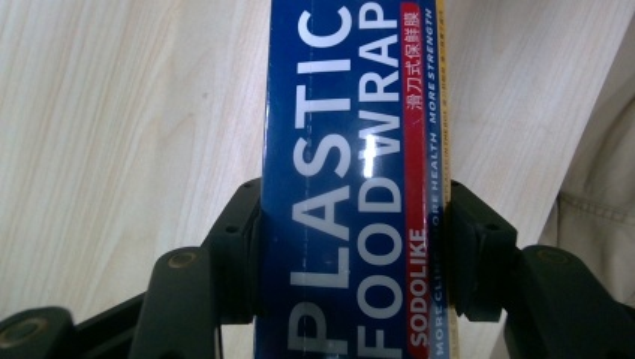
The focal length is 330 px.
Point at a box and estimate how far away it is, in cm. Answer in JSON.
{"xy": [355, 172], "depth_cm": 7.6}
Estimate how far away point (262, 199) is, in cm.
8.2
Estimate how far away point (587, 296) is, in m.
0.056
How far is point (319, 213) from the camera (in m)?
0.077
